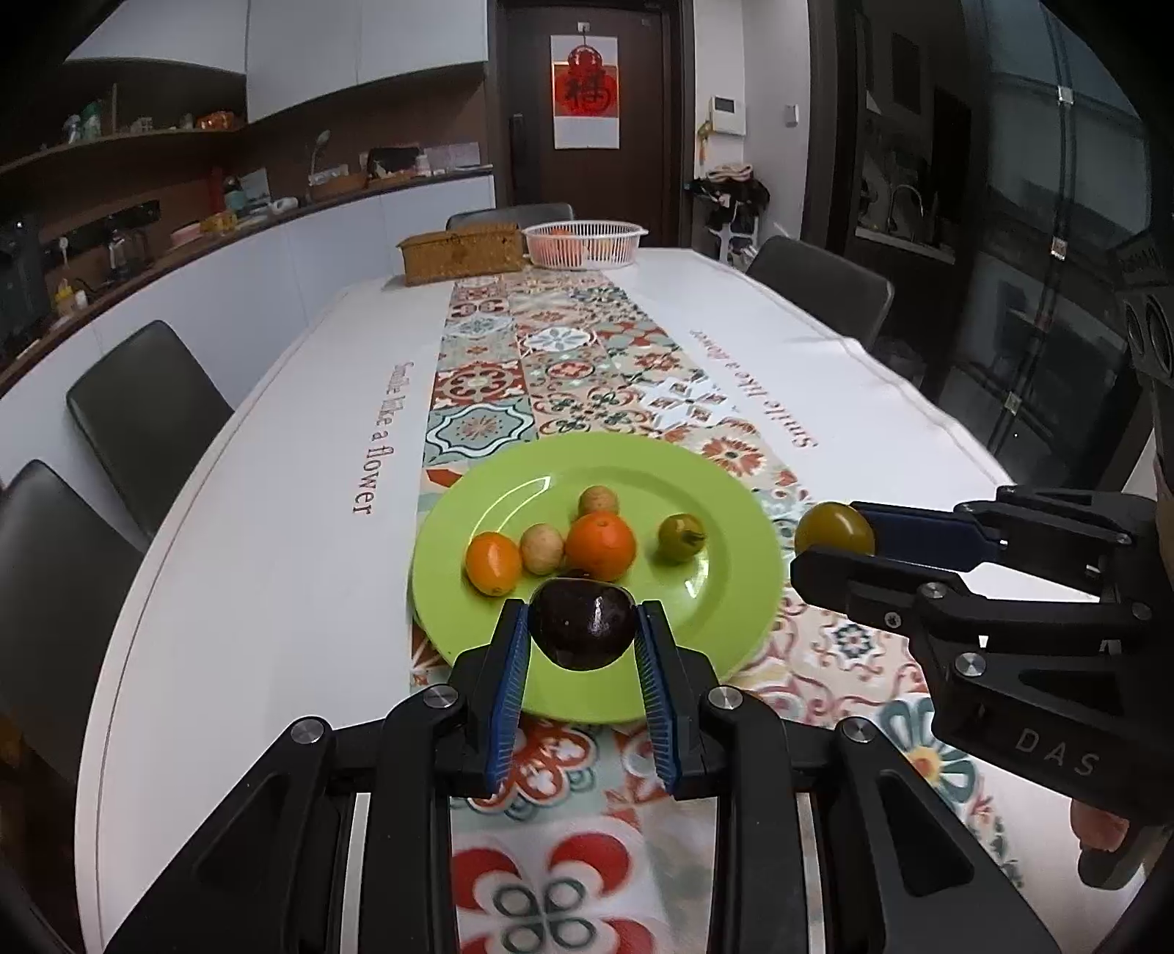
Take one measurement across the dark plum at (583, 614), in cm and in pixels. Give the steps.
Real size ≈ 2.5 cm
Edge pixels: (574, 671), (589, 580)
Size in pixels = √((589 - 574)² + (671 - 580)²) = 92 px
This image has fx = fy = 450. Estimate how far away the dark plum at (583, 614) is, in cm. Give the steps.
Distance = focal length × real size / size in pixels = 450 × 2.5 / 92 = 12.2 cm
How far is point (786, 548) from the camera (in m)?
0.276
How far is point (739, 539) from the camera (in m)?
0.263
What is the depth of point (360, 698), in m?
0.204
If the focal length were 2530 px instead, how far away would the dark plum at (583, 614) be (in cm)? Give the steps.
Distance = focal length × real size / size in pixels = 2530 × 2.5 / 92 = 68.8 cm
